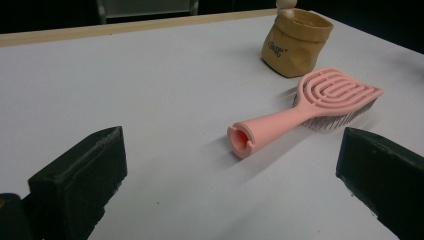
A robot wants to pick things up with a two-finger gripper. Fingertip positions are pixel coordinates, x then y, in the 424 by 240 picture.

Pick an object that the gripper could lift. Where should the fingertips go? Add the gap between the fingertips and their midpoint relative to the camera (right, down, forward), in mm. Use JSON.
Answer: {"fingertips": [[286, 90], [337, 136]], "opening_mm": 85, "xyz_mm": [117, -11, 258]}

